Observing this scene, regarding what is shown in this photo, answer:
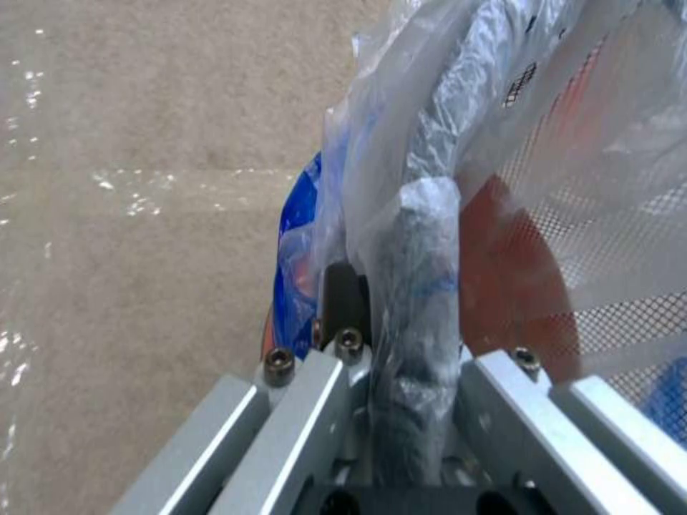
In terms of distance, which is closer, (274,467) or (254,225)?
(274,467)

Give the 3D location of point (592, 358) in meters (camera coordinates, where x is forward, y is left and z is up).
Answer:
(0.203, -0.144, -0.045)

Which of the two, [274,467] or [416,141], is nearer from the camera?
[274,467]

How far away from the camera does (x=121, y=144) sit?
399mm

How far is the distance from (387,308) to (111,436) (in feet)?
1.15

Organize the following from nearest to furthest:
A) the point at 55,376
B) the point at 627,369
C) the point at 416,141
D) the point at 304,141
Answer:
the point at 416,141 → the point at 627,369 → the point at 55,376 → the point at 304,141

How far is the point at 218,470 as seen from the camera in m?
0.07

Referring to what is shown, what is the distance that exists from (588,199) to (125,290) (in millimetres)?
402

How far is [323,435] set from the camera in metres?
0.08

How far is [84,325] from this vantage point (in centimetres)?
34.2

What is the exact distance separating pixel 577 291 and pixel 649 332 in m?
0.04

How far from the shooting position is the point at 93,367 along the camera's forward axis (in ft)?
1.10

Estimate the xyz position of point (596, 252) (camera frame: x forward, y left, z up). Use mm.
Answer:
(192, -138, 2)

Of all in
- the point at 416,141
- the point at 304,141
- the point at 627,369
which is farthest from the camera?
the point at 304,141

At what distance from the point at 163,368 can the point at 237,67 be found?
0.31m

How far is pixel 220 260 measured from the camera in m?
0.41

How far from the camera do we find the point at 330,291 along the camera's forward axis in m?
0.11

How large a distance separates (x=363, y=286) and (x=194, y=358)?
0.32 metres

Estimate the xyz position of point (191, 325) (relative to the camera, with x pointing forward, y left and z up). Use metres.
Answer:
(0.377, 0.165, -0.056)

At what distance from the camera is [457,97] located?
3.57 inches

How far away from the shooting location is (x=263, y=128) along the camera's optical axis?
472 mm

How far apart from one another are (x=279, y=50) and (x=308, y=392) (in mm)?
508
